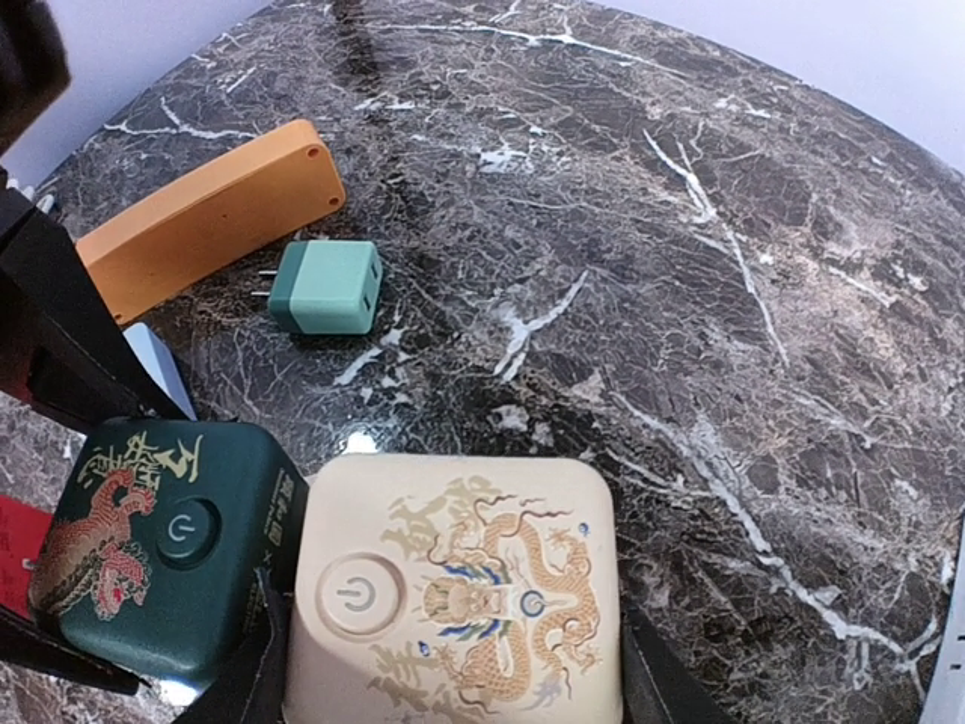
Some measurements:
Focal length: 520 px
**Range to the mint cube adapter at pixel [326, 285]?
Options: 14 centimetres | 22 centimetres | 36 centimetres**
22 centimetres

**For the mint cube adapter at pixel [326, 285], is its width over 6 centimetres?
Options: No | Yes**
No

